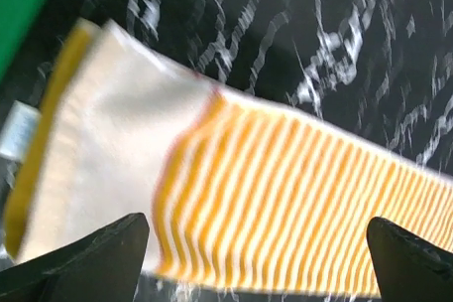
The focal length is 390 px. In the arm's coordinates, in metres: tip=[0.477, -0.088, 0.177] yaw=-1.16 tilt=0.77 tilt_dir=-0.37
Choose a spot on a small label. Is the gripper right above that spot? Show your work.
Small label: at (21, 122)
Where the gripper would land: (132, 137)
Offset right in the image ≈ -0.065 m
Offset up in the image ≈ 0.016 m
Image right, in the arm's axes = (cos(yaw), sin(yaw)) = (cos(-1.16), sin(-1.16)) = (0.399, -0.917)
Image up, in the arm's axes = (-sin(yaw), cos(yaw)) = (0.917, 0.399)
Move = offset right * image right + offset up * image up = -0.065 * (0.399, -0.917) + 0.016 * (0.917, 0.399) = (-0.011, 0.066) m
New position = tip + move = (0.477, -0.088) + (-0.011, 0.066) = (0.466, -0.022) m
Distance to move = sqrt((-0.011)^2 + 0.066^2) = 0.067 m
Lined up (within 0.02 m)? 0.067 >= 0.02, so no
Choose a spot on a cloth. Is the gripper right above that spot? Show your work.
Cloth: at (259, 197)
Where the gripper would land: (132, 137)
Offset right in the image ≈ 0.112 m
Offset up in the image ≈ -0.072 m
Image right, in the arm's axes = (cos(yaw), sin(yaw)) = (cos(-1.16), sin(-1.16)) = (0.399, -0.917)
Image up, in the arm's axes = (-sin(yaw), cos(yaw)) = (0.917, 0.399)
Move = offset right * image right + offset up * image up = 0.112 * (0.399, -0.917) + (-0.072) * (0.917, 0.399) = (-0.021, -0.131) m
New position = tip + move = (0.477, -0.088) + (-0.021, -0.131) = (0.456, -0.219) m
Distance to move = sqrt((-0.021)^2 + (-0.131)^2) = 0.133 m
Lined up (within 0.02 m)? 0.133 >= 0.02, so no
